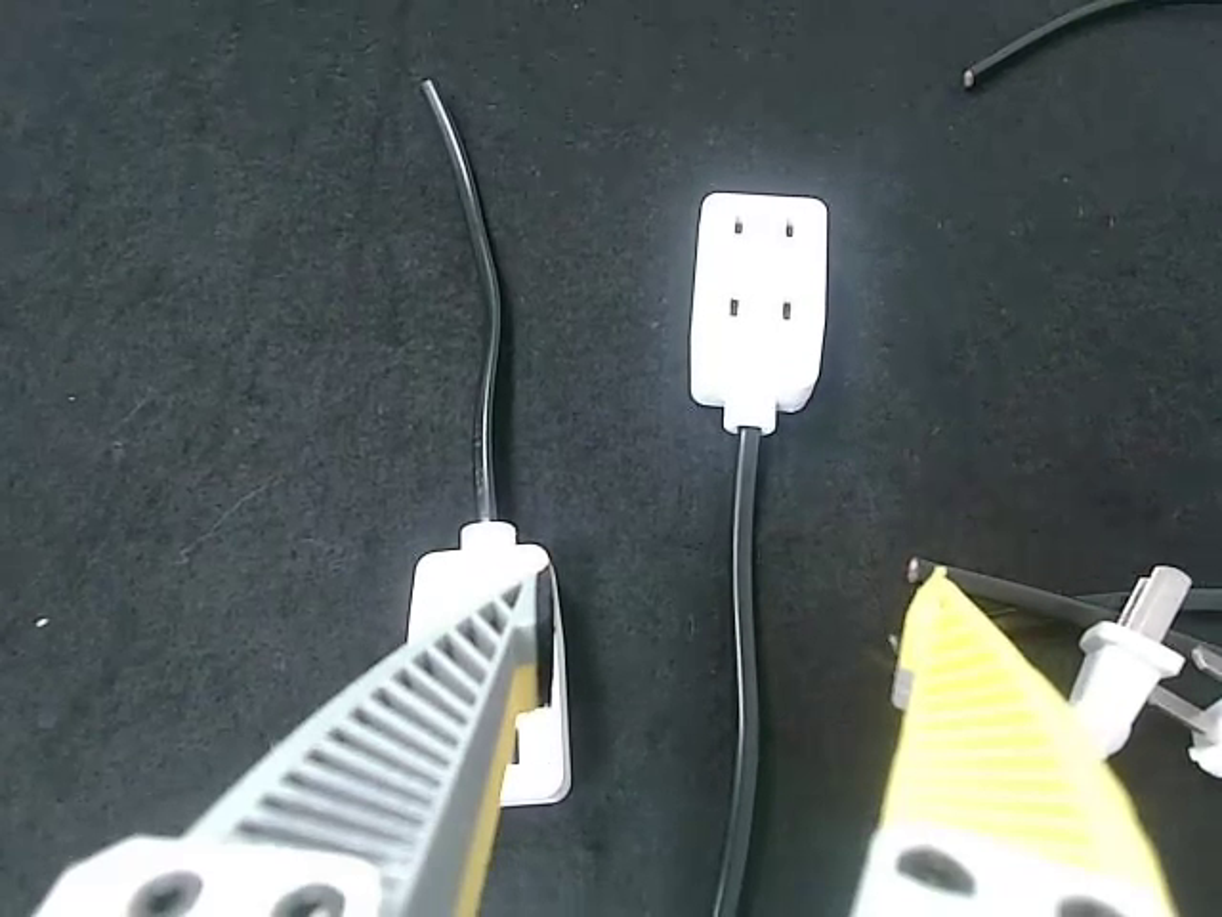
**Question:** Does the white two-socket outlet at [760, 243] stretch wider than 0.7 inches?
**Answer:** Yes.

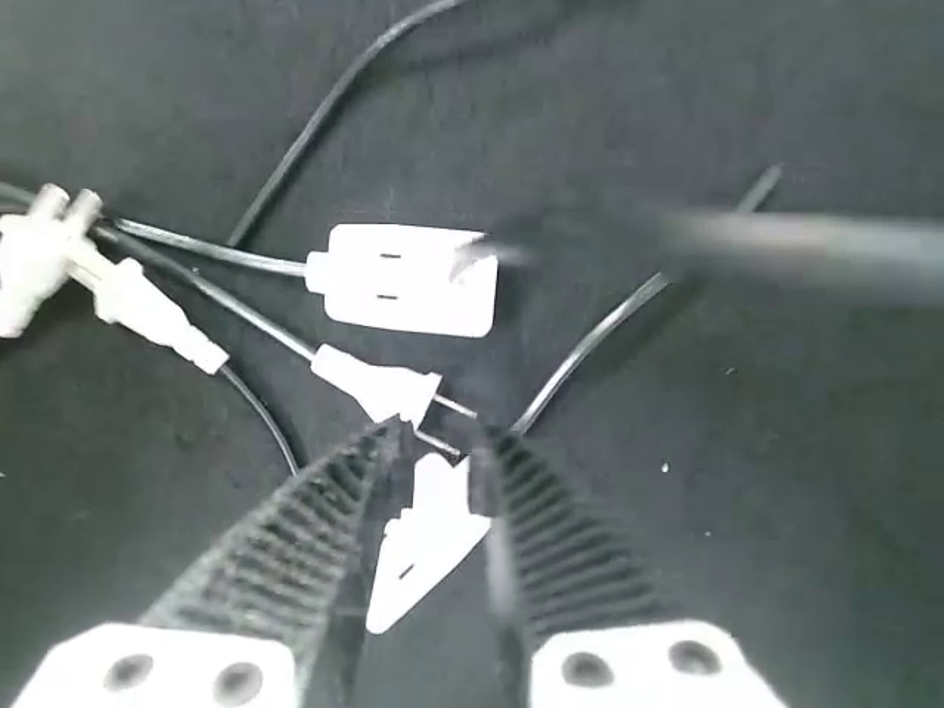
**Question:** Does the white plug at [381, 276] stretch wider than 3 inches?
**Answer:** No.

